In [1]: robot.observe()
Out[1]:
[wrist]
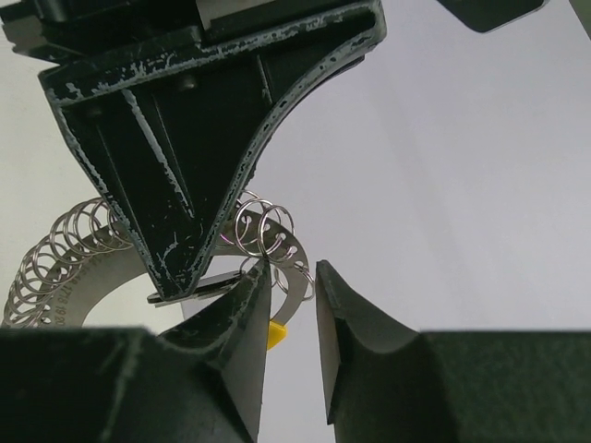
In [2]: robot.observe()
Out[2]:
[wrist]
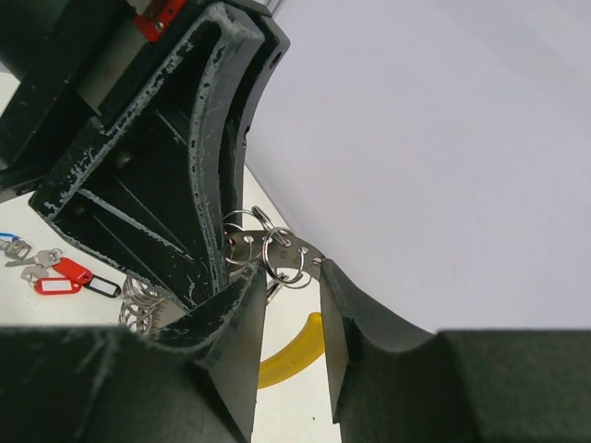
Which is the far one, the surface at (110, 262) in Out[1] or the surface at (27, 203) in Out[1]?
The surface at (27, 203) in Out[1]

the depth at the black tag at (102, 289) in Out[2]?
45.2 cm

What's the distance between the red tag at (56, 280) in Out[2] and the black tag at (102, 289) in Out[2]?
5.2 cm

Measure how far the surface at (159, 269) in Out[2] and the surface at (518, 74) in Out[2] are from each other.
64.5 cm

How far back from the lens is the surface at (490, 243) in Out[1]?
65.8 cm

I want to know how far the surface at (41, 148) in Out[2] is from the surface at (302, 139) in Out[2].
73.4 cm

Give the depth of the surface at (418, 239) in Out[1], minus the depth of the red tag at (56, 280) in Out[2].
26.4 cm

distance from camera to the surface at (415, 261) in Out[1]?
68.2 cm

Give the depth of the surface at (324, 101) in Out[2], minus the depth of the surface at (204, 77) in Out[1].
67.2 cm

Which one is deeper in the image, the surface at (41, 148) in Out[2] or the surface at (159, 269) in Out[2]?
The surface at (159, 269) in Out[2]

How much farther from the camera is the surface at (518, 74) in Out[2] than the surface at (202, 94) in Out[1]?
45.7 cm

